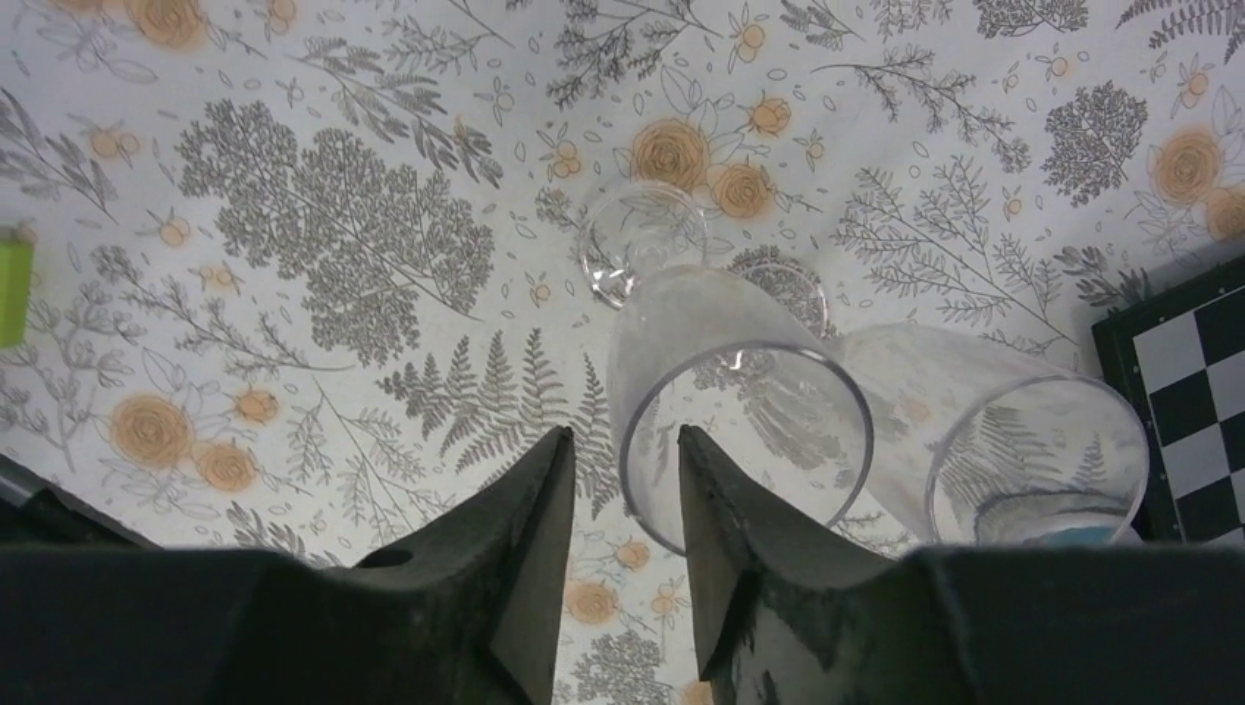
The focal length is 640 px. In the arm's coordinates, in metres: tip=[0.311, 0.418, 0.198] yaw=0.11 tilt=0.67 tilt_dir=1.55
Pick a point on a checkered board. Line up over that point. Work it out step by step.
Checkered board: pixel (1173, 341)
Where the gripper would land: (594, 317)
Offset right in the picture ≈ 0.316 m
Offset up in the picture ≈ -0.017 m
Picture right, in the arm's axes = (cos(yaw), sin(yaw)) = (cos(0.11), sin(0.11)) = (0.994, 0.110)
Picture up, in the arm's axes = (-sin(yaw), cos(yaw)) = (-0.110, 0.994)
Move = offset right · picture right + offset up · picture up = 0.316 · (0.994, 0.110) + (-0.017) · (-0.110, 0.994) = (0.316, 0.018) m
Target = tip + move = (0.311, 0.418) + (0.316, 0.018) = (0.627, 0.436) m
Length of the move = √(0.316² + 0.018²) = 0.317 m
Lined up before moving (within 0.02 m)? 0.317 ≥ 0.02, so no
